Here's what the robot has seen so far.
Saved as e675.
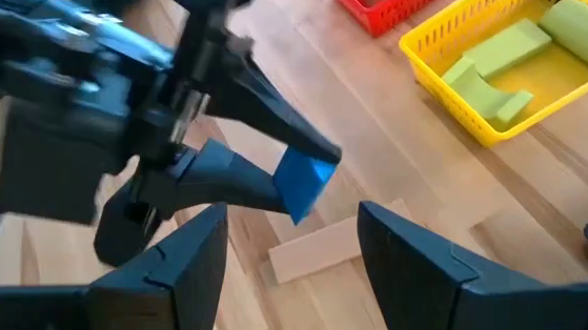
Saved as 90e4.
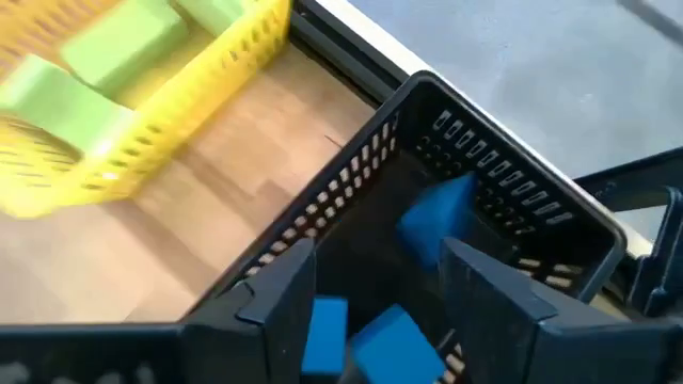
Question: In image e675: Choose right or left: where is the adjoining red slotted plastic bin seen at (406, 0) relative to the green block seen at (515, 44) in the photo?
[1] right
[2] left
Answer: 2

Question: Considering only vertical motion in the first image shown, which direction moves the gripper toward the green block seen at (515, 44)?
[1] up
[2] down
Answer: 1

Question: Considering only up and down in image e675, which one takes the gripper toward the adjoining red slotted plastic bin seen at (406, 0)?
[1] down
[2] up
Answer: 2

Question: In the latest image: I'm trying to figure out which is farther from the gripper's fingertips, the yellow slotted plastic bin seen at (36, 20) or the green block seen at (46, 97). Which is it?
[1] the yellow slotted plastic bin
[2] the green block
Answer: 1

